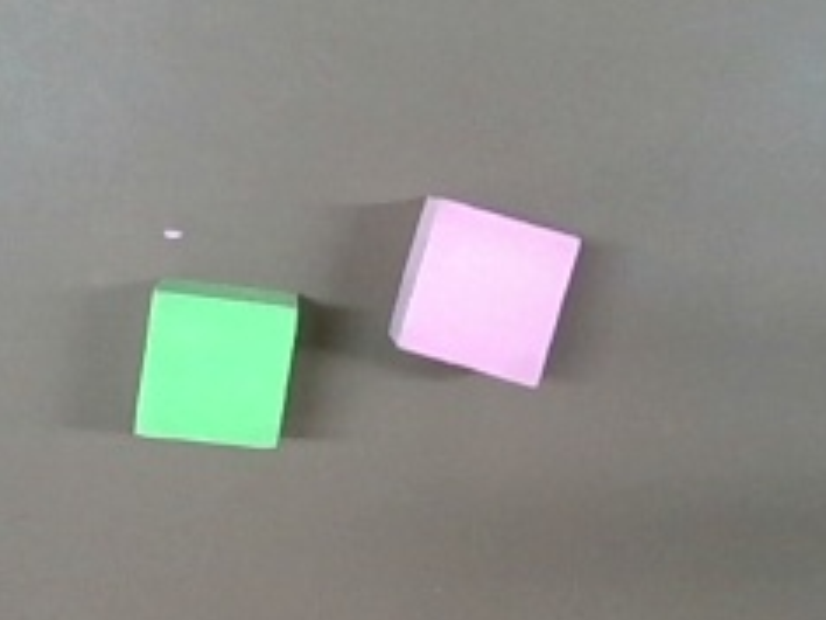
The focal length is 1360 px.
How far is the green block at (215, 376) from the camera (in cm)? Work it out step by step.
Actual span ≈ 6.3 cm
Endpoints: (208, 443), (225, 290)
Apparent span = √((225 − 208)² + (443 − 290)²) = 154 px
Depth = focal length × actual span ÷ apparent span = 1360 × 6.3 ÷ 154 = 55.6 cm
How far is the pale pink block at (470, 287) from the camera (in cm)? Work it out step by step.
Actual span ≈ 6.4 cm
Endpoints: (408, 269), (559, 314)
Apparent span = √((559 − 408)² + (314 − 269)²) = 158 px
Depth = focal length × actual span ÷ apparent span = 1360 × 6.4 ÷ 158 = 55.1 cm
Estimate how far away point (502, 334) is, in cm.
54.9
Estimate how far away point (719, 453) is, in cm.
61.8
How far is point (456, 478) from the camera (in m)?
0.620
